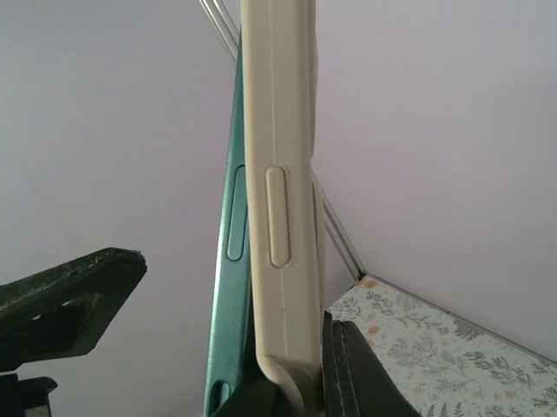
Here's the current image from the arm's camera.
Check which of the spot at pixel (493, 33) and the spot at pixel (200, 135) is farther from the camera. the spot at pixel (200, 135)
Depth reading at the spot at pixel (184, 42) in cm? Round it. about 70cm
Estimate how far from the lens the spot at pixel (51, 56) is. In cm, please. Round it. about 63cm
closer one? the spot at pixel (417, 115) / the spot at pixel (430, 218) the spot at pixel (417, 115)
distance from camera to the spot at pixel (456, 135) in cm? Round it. about 41cm
